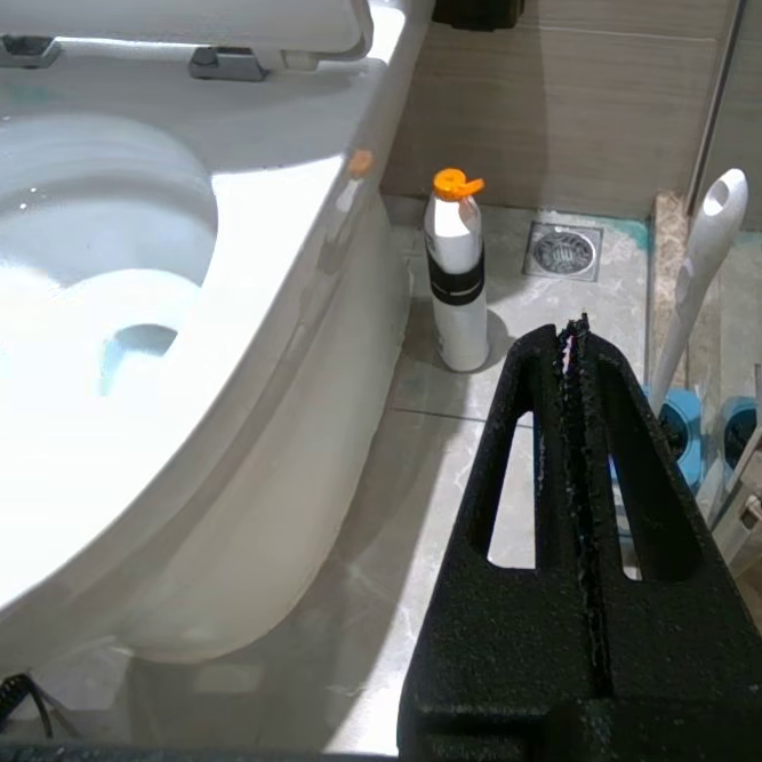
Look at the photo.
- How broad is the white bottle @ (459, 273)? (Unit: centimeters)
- ~5.8 centimeters
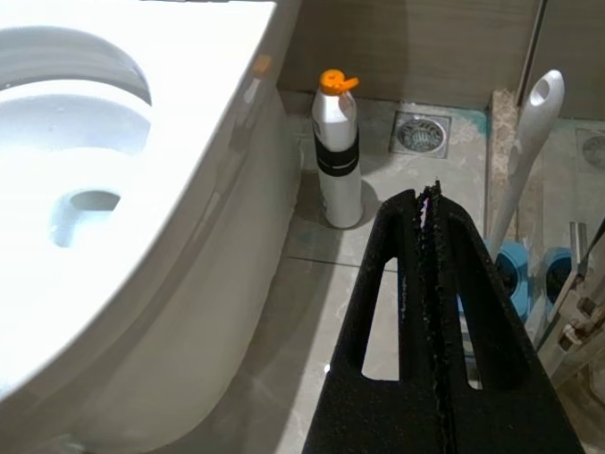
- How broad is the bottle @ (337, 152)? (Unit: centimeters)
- ~5.7 centimeters
